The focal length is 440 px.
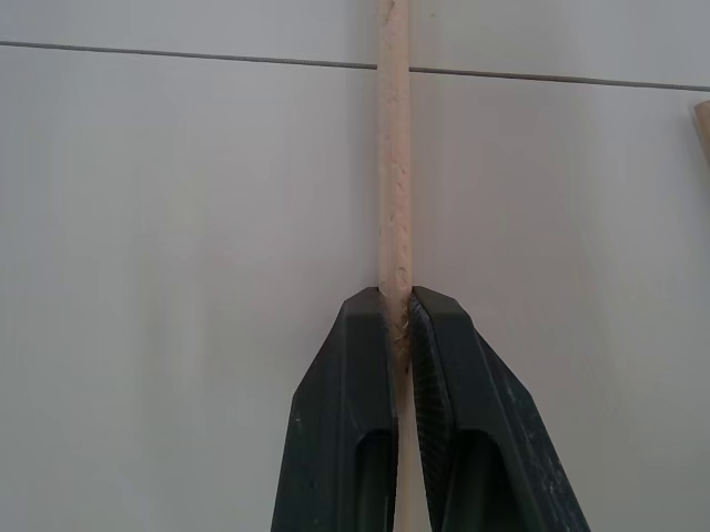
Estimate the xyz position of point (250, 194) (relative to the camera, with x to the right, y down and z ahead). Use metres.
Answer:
(-0.026, -0.018, 0.108)

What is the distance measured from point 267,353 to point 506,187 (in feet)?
0.23

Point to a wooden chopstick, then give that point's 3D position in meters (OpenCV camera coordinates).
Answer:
(393, 155), at (0.009, -0.026, 0.099)

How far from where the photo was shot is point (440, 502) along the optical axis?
6.7 cm

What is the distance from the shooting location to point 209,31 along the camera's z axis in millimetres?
118

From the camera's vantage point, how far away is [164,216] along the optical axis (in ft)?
0.35

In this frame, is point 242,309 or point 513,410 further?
point 242,309

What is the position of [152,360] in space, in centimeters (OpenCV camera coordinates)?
(-4.7, 2.1, 10.2)

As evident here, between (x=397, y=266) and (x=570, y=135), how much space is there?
0.06 metres

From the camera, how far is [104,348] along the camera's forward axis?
10.3 centimetres

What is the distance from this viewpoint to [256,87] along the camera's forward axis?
113 millimetres

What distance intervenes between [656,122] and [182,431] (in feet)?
0.47

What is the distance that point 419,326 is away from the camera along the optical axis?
79mm

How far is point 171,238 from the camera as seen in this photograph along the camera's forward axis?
0.10 meters

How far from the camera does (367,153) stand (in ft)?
0.35

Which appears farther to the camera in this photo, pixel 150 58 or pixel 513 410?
pixel 150 58
